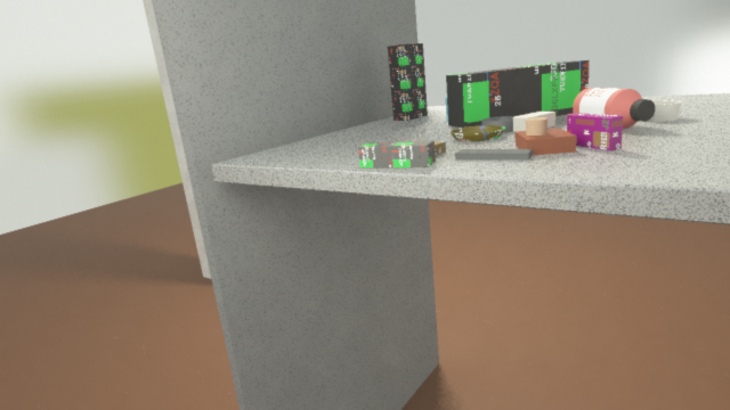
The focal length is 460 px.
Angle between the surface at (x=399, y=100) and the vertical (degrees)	0 deg
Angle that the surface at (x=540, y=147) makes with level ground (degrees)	90 deg
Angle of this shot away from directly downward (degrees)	74 deg
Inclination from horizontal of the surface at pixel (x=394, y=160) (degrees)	90 deg
